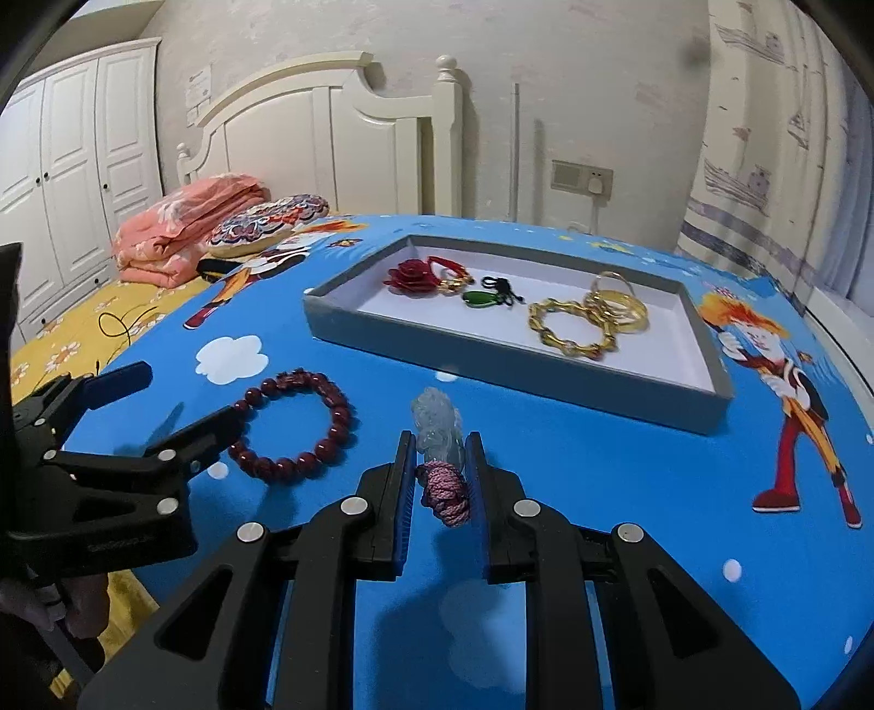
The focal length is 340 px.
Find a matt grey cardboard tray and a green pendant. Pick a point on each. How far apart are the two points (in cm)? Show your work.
Matt grey cardboard tray: at (462, 341), depth ≈ 18.9 cm
Green pendant: at (478, 299), depth ≈ 27.7 cm
Gap across the image ≈ 4.4 cm
Depth gap = 27.7 − 18.9 = 8.8 cm
Distance = √(gap across the image² + depth gap²) = √(4.4² + 8.8²) = 9.8 cm
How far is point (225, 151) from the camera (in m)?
1.061
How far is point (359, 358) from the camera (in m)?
0.226
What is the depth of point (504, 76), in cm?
67.7
